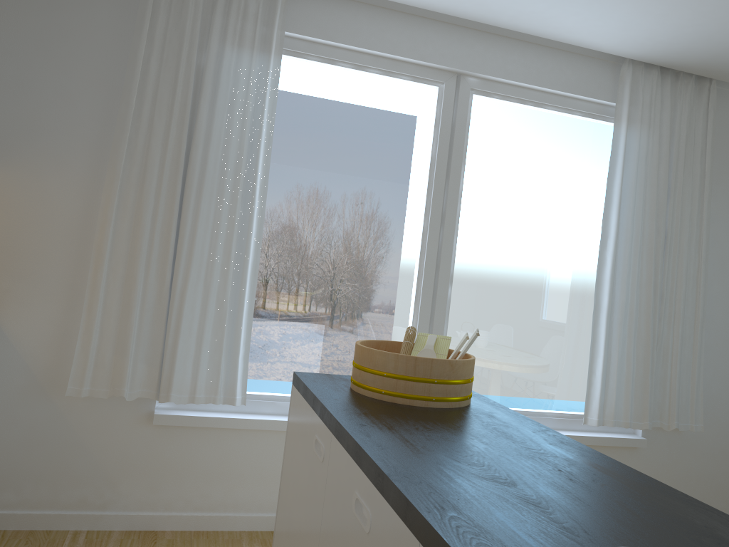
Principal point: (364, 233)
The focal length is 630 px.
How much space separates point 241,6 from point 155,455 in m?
2.18

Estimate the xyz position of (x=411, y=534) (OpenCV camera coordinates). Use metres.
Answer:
(0.07, 0.47, 0.99)

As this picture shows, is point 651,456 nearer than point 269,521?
No

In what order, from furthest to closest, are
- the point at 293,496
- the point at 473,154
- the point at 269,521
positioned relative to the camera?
1. the point at 473,154
2. the point at 269,521
3. the point at 293,496

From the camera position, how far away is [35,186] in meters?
2.85

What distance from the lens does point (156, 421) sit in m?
2.91

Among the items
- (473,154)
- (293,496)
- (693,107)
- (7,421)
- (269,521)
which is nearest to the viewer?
(293,496)

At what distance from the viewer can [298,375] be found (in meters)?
2.04

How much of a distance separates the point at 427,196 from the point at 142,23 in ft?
5.44

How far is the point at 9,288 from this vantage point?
281 cm

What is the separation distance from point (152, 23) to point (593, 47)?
2342 millimetres

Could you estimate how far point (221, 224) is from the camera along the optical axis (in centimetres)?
296

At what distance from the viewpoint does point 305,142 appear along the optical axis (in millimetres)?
3284

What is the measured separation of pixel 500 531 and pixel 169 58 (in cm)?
264

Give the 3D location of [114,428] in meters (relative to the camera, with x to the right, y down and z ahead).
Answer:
(-1.15, 0.90, 2.91)

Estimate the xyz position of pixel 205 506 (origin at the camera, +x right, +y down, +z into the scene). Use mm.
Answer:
(-760, 1300, 3009)

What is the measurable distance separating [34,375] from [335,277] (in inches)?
57.9

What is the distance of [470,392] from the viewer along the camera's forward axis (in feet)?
6.20

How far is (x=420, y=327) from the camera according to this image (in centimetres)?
339

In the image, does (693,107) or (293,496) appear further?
(693,107)

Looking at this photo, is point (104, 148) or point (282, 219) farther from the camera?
point (282, 219)

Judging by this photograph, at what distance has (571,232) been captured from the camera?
3.70 meters

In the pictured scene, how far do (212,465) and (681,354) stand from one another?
2.68m
